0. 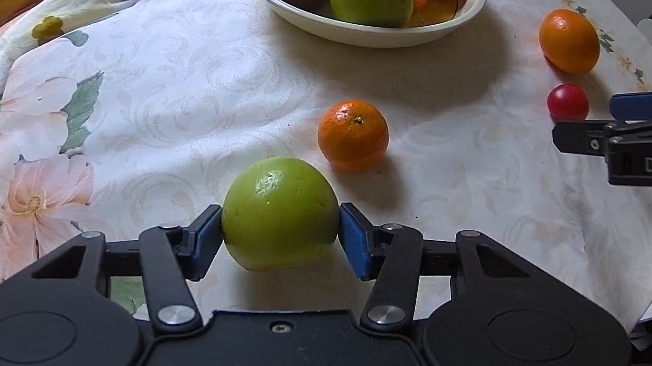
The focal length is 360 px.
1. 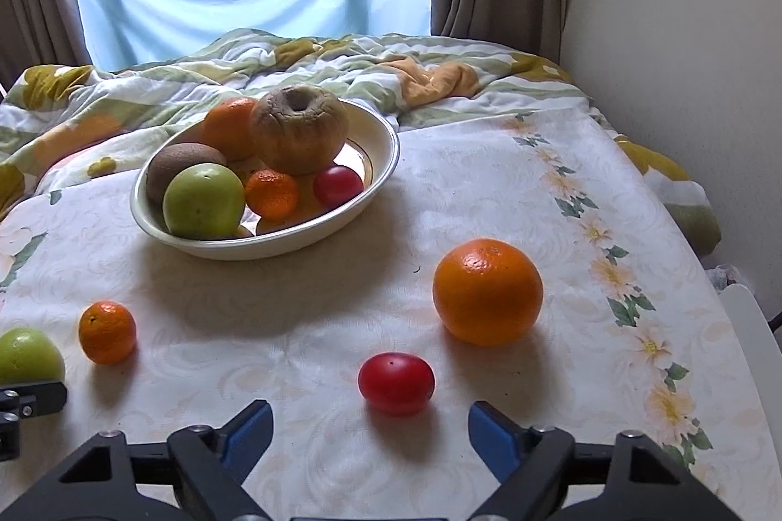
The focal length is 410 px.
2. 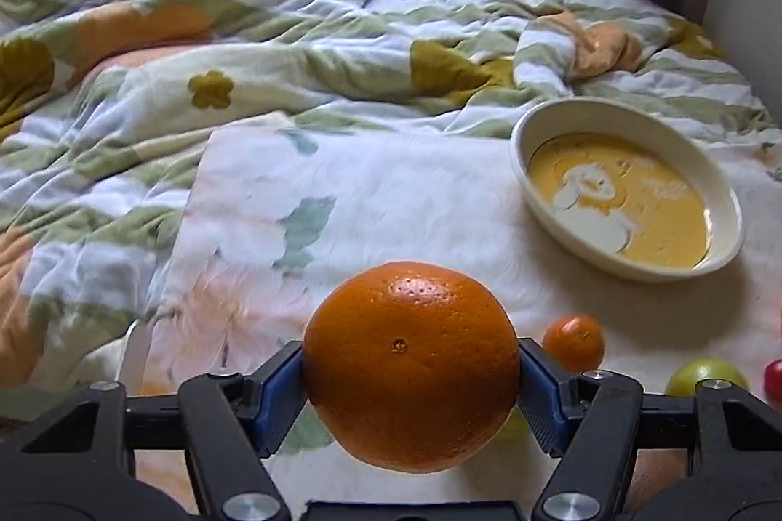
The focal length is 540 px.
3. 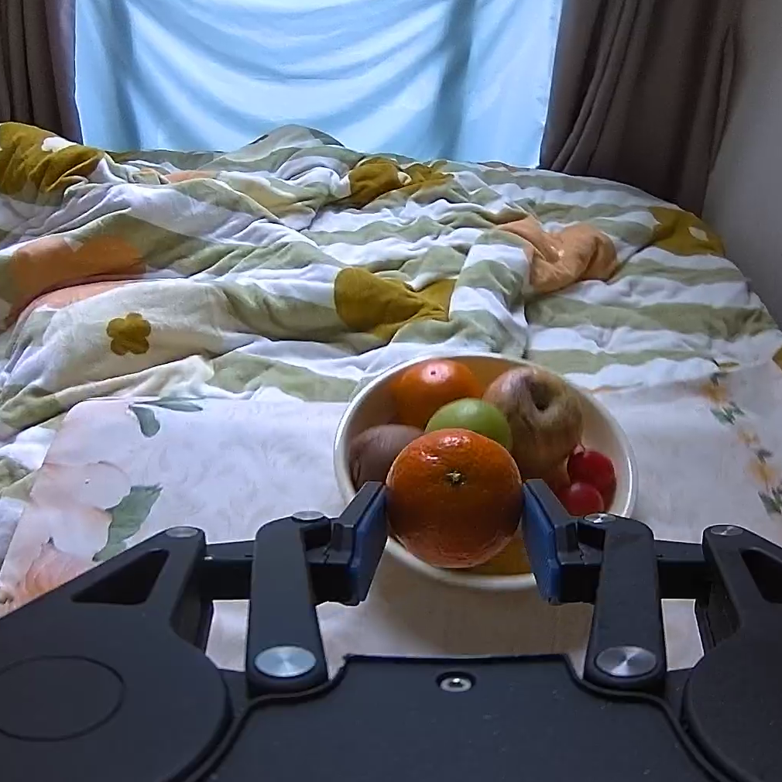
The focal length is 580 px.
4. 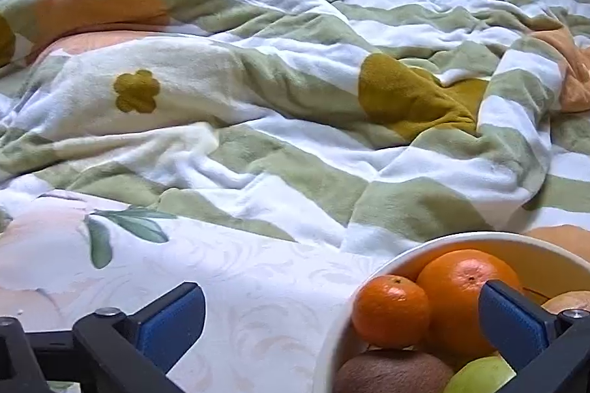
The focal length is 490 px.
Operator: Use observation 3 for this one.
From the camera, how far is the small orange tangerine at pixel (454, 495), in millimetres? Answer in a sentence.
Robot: It's about 127mm away.
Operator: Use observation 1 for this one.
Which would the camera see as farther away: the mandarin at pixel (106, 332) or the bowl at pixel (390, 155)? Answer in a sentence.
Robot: The bowl is the farther one.
